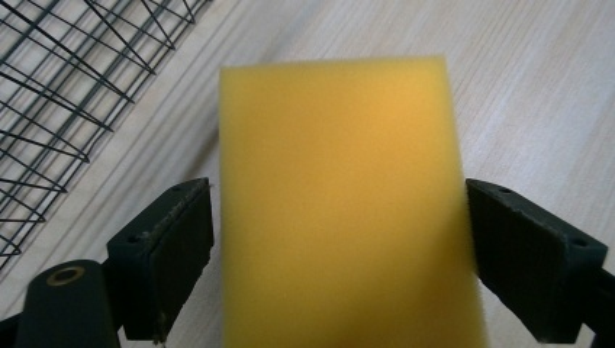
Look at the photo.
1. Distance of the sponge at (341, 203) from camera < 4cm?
No
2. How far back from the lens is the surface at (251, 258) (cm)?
7.5cm
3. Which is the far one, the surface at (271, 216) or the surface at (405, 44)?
The surface at (405, 44)
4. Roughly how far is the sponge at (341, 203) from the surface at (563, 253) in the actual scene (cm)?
4.5cm
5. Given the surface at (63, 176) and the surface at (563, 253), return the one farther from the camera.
The surface at (63, 176)
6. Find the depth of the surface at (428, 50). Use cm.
12.7cm
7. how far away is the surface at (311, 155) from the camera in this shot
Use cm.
8.0cm
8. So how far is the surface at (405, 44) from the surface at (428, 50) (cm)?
1.0cm
